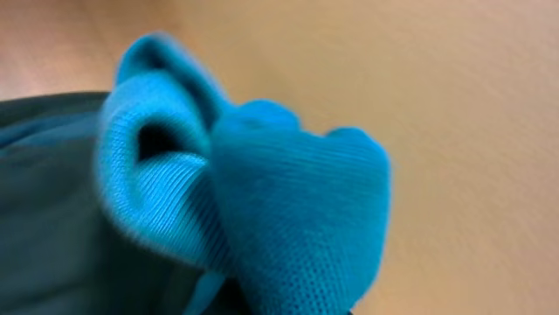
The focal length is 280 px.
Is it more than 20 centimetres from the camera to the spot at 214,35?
yes

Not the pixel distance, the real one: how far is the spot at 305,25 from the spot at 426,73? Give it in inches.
approximately 5.1 inches

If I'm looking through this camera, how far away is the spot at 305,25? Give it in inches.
approximately 11.4 inches

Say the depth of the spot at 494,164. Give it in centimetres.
approximately 22.1 centimetres

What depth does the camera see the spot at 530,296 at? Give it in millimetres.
approximately 238 millimetres

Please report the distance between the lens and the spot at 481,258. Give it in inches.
approximately 10.0 inches

